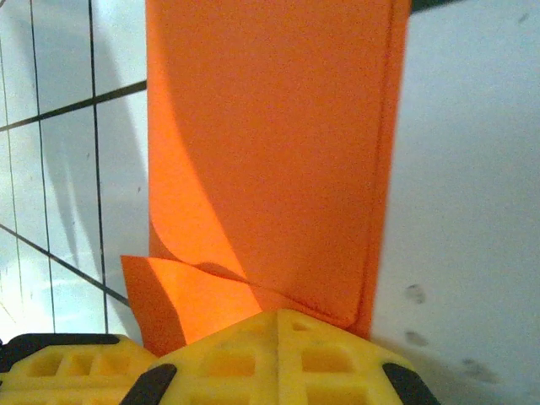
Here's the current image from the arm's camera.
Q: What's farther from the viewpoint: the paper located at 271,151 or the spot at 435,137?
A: The paper located at 271,151 is further away.
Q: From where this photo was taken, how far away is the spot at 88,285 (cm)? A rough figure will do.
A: The depth is 20 cm.
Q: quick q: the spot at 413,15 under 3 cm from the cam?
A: No.
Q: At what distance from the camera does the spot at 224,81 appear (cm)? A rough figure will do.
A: Depth: 10 cm.
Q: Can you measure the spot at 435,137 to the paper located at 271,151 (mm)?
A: ~43 mm
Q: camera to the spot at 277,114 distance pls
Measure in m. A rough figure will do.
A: The depth is 0.09 m.
